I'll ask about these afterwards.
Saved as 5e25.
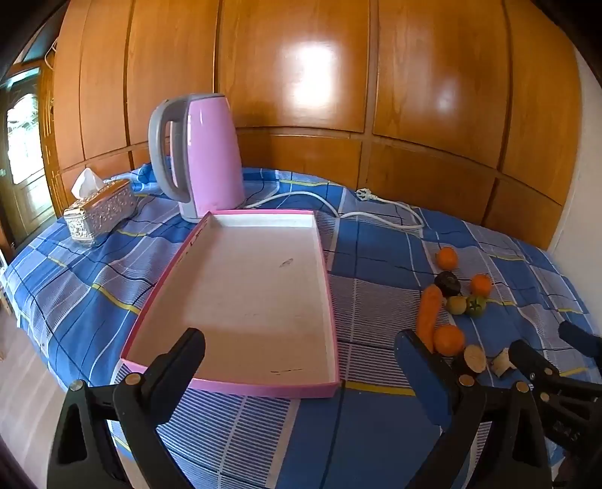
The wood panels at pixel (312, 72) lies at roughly 388 mm from the camera.
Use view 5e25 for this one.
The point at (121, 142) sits 544 mm from the camera.
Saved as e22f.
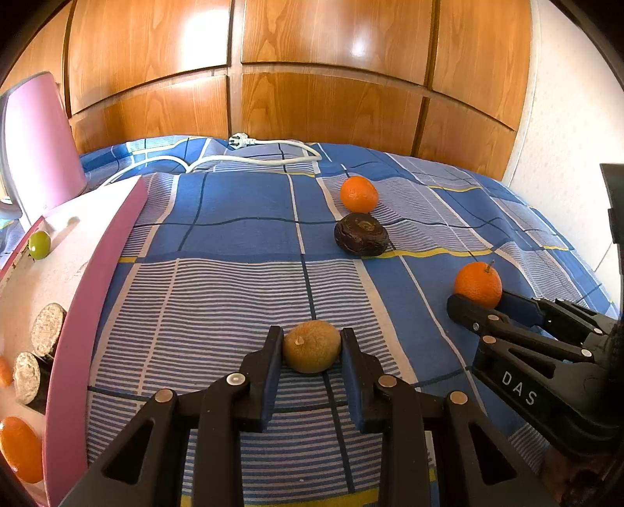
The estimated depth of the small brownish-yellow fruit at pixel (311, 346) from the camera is 102 mm.
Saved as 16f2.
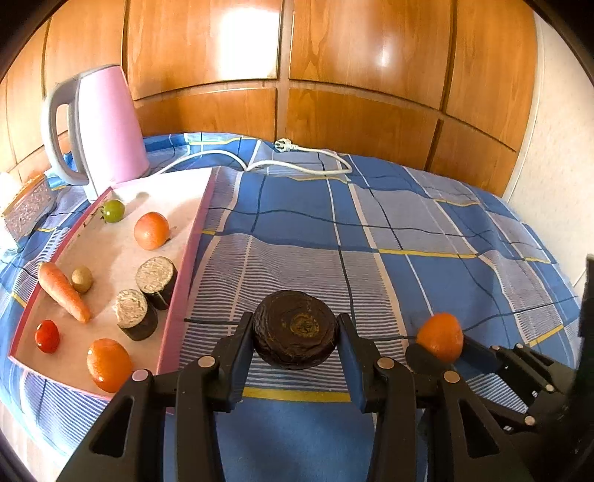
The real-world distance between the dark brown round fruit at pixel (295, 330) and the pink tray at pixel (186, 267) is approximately 107 mm.
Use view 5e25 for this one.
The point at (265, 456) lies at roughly 122 mm from the camera.
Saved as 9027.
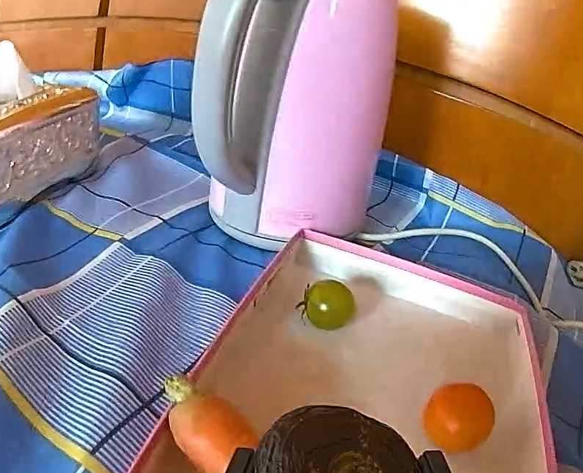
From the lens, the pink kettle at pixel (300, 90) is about 301 mm away.
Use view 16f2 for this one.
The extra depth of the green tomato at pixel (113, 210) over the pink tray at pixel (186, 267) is 58 mm.
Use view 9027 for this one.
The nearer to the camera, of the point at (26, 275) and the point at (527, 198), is the point at (26, 275).
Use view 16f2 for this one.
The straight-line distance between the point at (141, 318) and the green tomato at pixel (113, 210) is 192 mm.
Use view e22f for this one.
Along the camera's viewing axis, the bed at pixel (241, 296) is 138 mm out.
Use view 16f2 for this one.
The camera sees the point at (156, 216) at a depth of 189 mm.
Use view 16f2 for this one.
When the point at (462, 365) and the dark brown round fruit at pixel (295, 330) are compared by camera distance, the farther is the point at (462, 365).
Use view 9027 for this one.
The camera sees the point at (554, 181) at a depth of 445 mm.
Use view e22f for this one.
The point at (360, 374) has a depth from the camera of 81 mm.
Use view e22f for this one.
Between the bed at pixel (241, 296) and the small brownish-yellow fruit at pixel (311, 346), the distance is 58 mm.
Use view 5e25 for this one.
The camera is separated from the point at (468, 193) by 464 mm.
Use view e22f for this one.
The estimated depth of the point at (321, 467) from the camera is 72 mm.
